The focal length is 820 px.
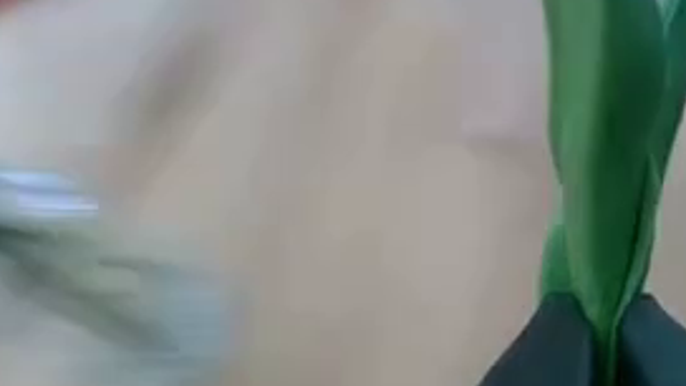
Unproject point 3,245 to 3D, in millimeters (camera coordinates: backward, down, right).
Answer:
(-315, 19, -116)

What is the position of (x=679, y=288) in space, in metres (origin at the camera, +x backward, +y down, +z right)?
(-0.282, 0.035, 0.123)

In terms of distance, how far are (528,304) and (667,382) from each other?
23.5 centimetres

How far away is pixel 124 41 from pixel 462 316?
0.941ft

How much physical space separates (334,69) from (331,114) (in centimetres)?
2.9

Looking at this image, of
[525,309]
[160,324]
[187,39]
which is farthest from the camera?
[187,39]

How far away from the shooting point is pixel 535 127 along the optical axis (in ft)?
1.144

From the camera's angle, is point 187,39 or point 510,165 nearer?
point 510,165

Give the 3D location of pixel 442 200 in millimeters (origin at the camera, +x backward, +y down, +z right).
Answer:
(-349, 3, 43)

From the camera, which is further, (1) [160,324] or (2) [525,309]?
(1) [160,324]

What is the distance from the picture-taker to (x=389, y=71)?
15.88 inches

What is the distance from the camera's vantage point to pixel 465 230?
33.7 cm

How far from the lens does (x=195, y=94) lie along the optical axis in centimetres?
45.3

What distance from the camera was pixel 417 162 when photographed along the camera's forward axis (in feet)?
1.202

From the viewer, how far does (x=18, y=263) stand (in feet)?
1.052

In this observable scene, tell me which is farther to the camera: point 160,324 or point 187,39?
point 187,39

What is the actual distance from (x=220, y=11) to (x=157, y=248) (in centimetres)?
15.1

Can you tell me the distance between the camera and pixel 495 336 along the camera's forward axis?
1.003 ft

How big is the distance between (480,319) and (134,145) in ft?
0.728

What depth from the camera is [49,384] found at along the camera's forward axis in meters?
0.388

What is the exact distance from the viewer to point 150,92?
47.0cm

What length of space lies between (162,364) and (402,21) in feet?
0.650

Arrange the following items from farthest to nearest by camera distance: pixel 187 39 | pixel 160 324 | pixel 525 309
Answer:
1. pixel 187 39
2. pixel 160 324
3. pixel 525 309
